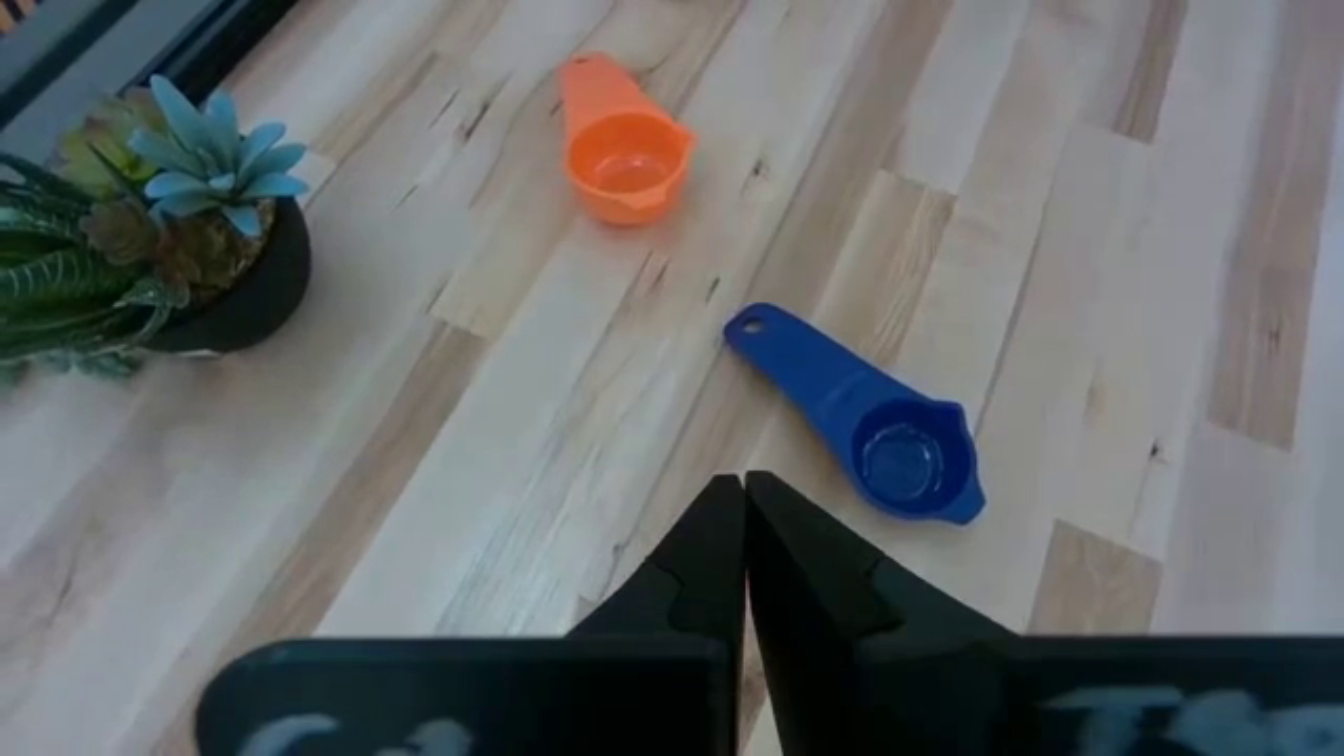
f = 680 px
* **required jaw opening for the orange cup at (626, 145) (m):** 0.058
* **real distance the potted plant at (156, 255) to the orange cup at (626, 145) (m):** 0.209
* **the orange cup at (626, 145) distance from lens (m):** 0.351
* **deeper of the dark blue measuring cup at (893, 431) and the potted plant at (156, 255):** dark blue measuring cup
